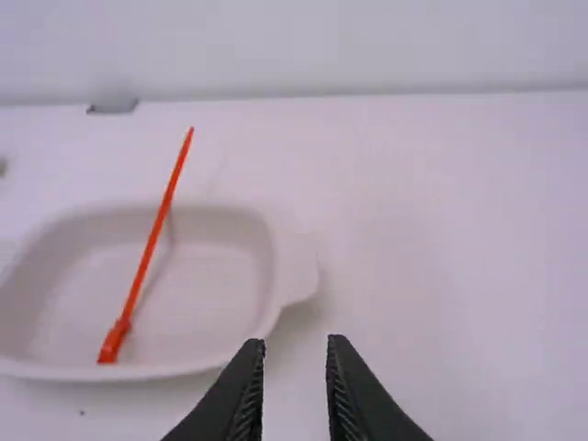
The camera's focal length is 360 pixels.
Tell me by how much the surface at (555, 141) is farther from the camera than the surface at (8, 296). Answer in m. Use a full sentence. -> Compared with the surface at (8, 296), the surface at (555, 141) is farther from the lens by 0.188 m.
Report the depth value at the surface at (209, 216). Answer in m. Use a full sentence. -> The estimated depth of the surface at (209, 216) from the camera is 0.297 m.
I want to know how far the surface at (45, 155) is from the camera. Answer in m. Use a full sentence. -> The surface at (45, 155) has a depth from the camera of 0.419 m.
